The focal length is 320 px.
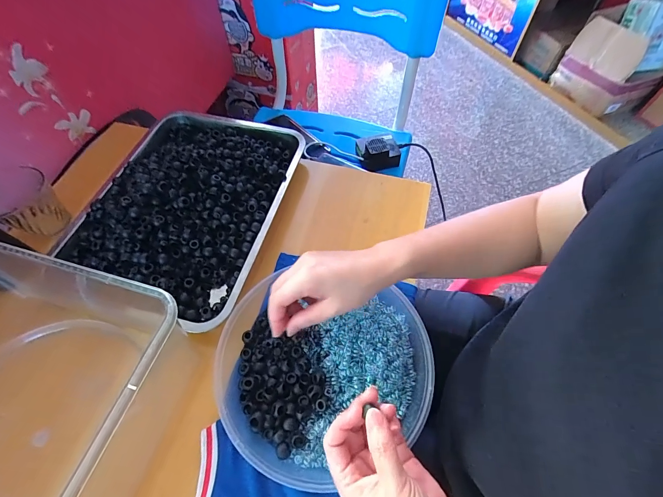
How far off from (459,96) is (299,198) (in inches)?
78.56

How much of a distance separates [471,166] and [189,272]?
1403mm

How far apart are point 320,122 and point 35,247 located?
60.2cm

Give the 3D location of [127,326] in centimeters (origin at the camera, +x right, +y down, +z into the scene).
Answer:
(-25.4, 9.7, 39.5)

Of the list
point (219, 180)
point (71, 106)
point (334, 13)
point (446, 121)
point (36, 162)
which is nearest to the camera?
point (219, 180)

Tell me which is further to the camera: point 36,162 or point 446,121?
point 446,121

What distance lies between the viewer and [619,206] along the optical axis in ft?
0.717

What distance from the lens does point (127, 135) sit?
2.213 feet

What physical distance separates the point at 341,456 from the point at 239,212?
0.312m

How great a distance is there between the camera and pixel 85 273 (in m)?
0.288

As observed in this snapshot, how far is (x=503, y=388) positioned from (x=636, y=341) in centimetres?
8.8

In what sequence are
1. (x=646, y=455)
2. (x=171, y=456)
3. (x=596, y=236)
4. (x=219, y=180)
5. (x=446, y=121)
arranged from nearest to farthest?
(x=646, y=455), (x=596, y=236), (x=171, y=456), (x=219, y=180), (x=446, y=121)

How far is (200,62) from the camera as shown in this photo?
1.211m

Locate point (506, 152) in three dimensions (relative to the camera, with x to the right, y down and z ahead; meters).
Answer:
(0.894, -0.493, 1.624)

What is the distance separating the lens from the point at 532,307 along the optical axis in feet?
0.800

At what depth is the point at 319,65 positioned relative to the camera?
2.249 m

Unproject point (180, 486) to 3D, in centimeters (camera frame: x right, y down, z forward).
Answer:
(-15.2, 24.0, 31.9)

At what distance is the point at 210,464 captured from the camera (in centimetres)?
32.4

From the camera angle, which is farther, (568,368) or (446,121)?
(446,121)

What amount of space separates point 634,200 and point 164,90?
1.589 metres

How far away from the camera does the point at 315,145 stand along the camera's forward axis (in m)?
0.705

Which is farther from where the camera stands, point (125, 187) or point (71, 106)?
point (71, 106)

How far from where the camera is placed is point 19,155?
1.714ft
